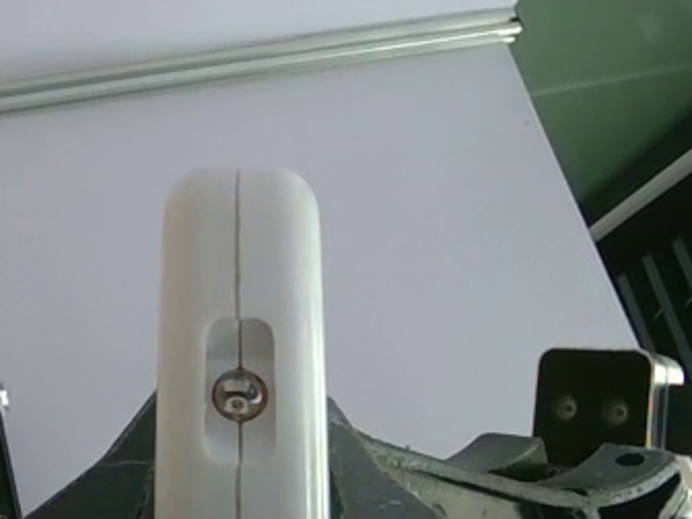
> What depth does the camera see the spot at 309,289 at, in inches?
3.6 in
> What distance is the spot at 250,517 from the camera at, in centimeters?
8.4 cm
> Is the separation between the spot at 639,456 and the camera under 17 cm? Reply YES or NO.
NO
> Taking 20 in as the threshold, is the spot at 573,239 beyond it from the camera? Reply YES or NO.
YES
